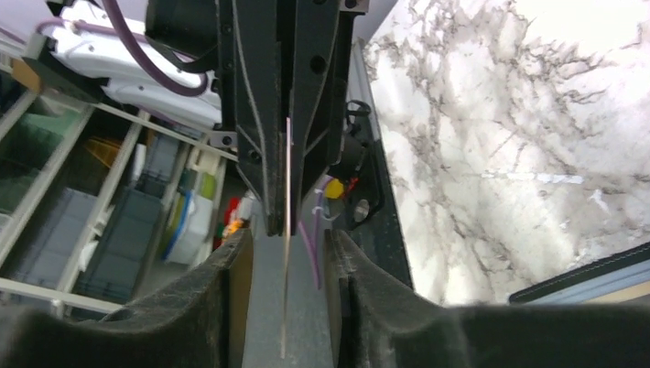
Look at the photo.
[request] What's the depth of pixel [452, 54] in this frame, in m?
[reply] 0.458 m.
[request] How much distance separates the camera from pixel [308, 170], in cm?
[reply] 21.3 cm.
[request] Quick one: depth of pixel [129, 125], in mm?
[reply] 2626 mm.
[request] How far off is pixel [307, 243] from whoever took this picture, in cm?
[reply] 61.2 cm.
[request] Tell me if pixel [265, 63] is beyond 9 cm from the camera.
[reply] Yep.
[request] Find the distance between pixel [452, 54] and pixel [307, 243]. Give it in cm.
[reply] 33.3 cm.
